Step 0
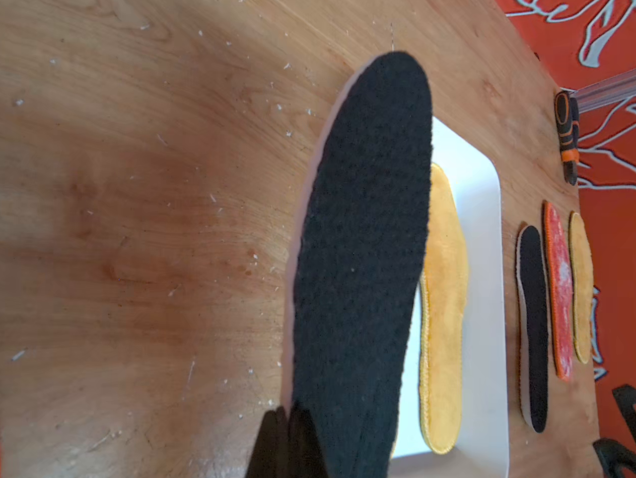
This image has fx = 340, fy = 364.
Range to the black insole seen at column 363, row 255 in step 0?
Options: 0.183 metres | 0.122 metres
0.122 metres

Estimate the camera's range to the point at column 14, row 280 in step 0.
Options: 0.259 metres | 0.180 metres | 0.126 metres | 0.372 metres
0.126 metres

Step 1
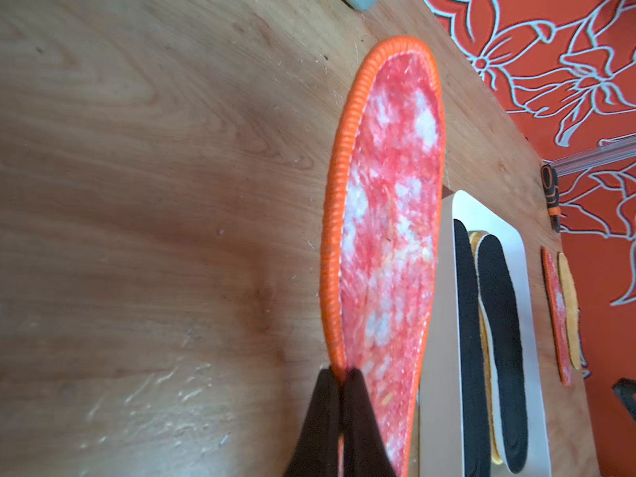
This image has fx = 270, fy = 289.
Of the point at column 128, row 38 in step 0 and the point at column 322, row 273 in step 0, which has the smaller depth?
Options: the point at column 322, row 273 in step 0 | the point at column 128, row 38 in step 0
the point at column 322, row 273 in step 0

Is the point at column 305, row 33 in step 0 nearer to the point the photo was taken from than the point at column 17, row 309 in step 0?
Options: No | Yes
No

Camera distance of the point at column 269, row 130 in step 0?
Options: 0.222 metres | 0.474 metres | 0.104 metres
0.222 metres

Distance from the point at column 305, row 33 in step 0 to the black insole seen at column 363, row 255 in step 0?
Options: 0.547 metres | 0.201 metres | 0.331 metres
0.201 metres

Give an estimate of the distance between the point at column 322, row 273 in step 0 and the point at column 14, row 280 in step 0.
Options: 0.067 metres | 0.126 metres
0.126 metres

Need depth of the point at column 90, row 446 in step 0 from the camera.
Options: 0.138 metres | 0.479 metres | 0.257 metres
0.138 metres

